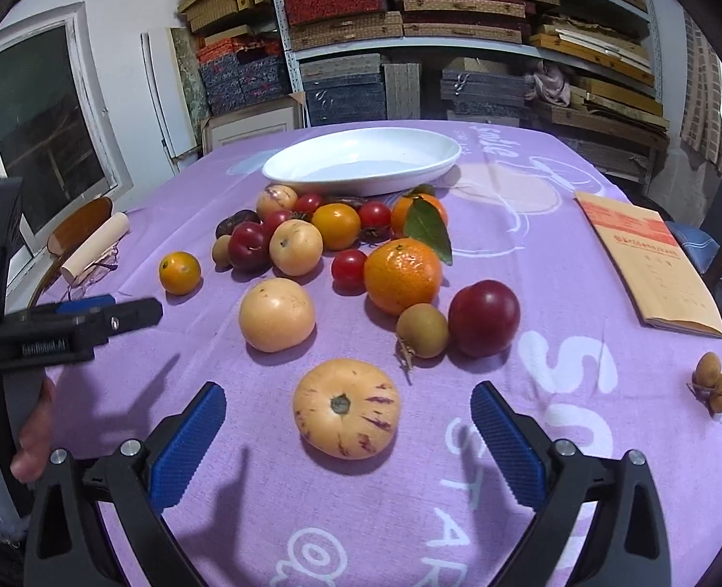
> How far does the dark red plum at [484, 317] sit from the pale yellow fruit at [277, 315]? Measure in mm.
Around 108 mm.
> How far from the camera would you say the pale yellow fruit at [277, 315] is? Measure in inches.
Estimated at 6.1 in.
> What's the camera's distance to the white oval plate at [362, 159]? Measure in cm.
About 40.9 cm.
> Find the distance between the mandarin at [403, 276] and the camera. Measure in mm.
About 163 mm.
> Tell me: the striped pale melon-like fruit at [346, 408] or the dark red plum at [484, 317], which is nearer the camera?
The striped pale melon-like fruit is closer to the camera.
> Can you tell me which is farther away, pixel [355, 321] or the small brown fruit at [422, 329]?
Looks like pixel [355, 321].
